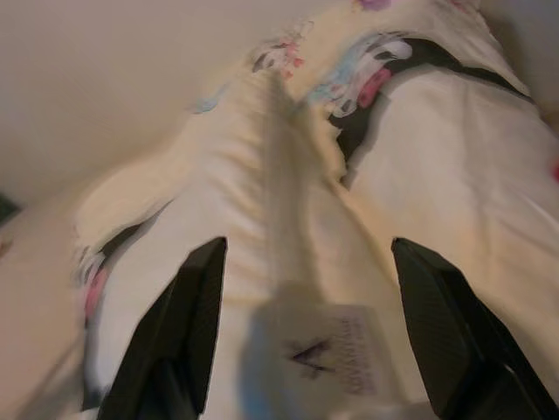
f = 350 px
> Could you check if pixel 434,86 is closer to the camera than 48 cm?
yep
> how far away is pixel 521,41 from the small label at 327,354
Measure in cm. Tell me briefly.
~94.5 cm
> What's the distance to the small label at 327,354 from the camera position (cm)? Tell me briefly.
I'd estimate 12.7 cm.
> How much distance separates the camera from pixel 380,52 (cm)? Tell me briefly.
Depth: 38.4 cm.
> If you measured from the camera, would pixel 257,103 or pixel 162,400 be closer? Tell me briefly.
The nearer one is pixel 162,400.
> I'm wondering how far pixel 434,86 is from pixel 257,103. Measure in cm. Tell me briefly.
~14.9 cm
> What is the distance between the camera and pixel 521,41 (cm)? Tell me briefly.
Depth: 79.3 cm.
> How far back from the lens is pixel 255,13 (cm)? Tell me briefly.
The depth is 81.7 cm.
